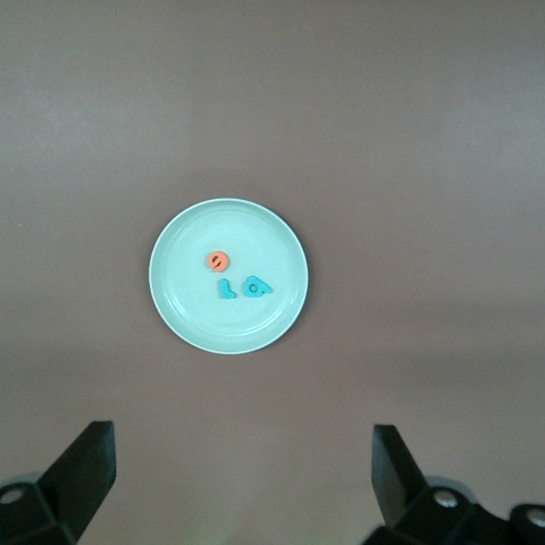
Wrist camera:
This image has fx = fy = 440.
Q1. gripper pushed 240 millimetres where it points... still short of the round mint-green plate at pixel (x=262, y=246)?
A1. Yes.

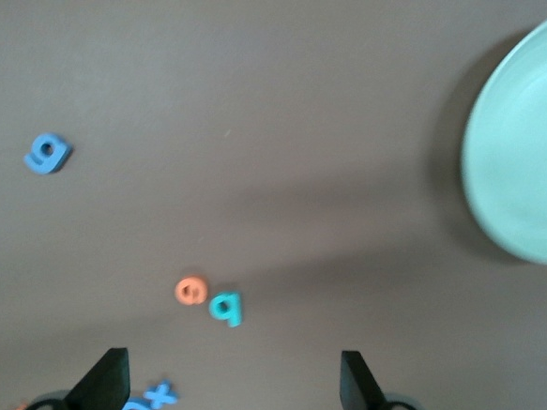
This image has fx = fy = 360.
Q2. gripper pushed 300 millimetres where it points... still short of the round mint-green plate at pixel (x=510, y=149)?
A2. No.

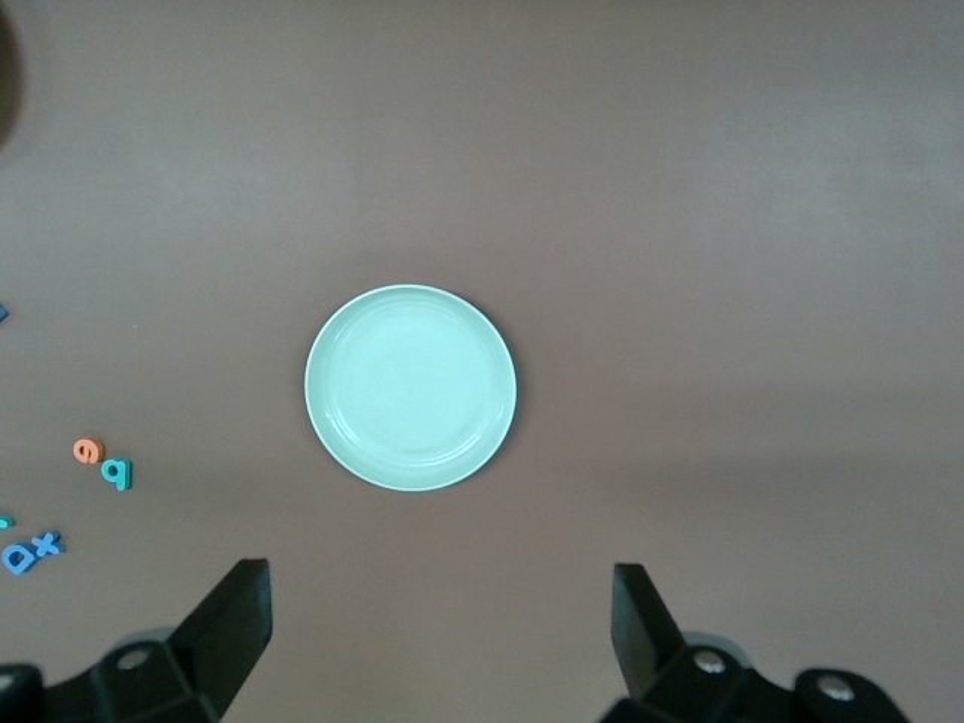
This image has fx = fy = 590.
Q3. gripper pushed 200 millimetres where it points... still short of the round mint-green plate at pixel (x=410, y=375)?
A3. Yes.

